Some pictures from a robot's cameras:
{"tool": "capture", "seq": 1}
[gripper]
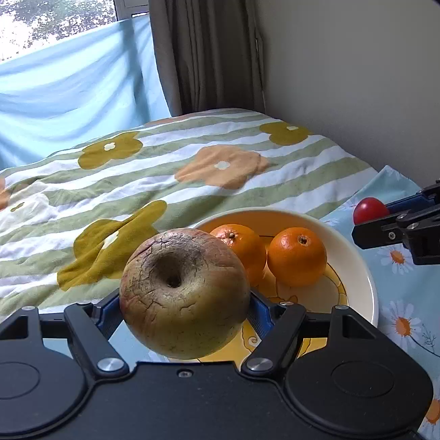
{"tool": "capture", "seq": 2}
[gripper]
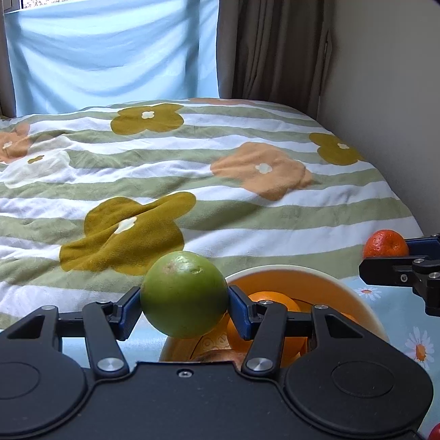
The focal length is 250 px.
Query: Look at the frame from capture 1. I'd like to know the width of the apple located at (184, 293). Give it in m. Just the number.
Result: 0.064
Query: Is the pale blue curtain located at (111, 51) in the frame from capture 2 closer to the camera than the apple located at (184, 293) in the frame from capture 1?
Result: no
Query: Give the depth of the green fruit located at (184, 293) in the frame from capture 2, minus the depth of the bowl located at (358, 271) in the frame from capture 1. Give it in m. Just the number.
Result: -0.072
